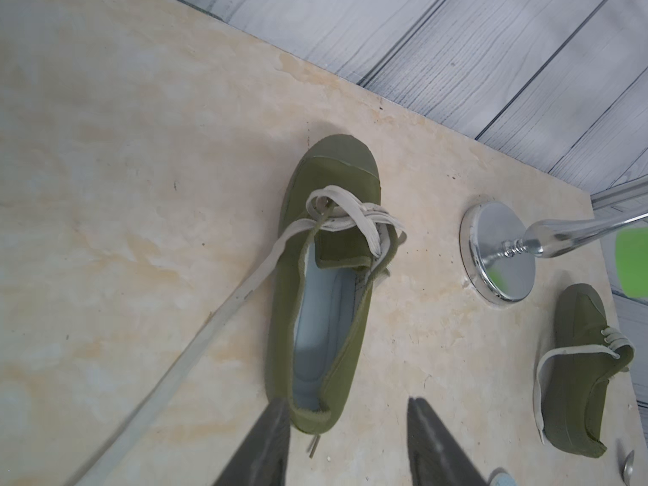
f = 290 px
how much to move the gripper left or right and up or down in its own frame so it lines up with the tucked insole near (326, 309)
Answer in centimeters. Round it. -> left: 1, then down: 8
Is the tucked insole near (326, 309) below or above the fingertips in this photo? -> above
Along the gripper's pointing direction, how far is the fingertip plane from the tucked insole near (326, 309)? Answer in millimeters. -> 142
